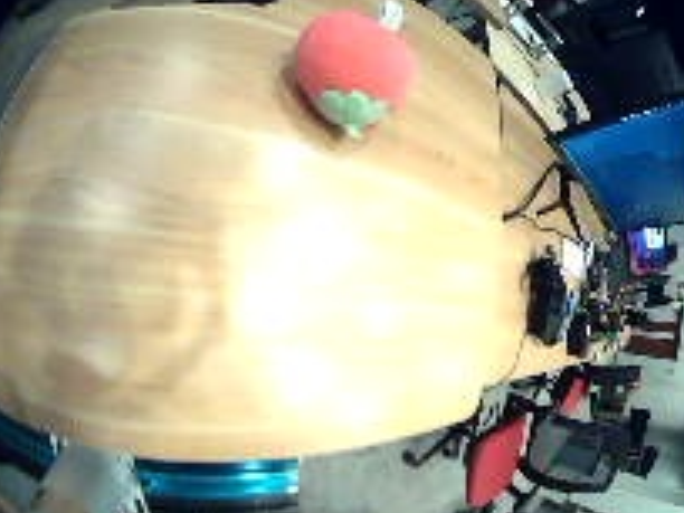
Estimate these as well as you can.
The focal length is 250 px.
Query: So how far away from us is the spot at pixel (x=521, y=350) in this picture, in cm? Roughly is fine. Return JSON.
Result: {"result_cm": 49}
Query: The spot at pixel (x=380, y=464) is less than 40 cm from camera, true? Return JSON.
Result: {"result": false}
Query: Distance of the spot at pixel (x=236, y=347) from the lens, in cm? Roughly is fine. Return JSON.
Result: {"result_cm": 22}
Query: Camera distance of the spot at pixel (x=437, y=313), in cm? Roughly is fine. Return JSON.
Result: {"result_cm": 31}
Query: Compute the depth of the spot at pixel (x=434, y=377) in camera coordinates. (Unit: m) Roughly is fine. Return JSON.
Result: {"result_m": 0.31}
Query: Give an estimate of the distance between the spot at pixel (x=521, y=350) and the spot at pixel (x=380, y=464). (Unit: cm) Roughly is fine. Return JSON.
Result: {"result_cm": 111}
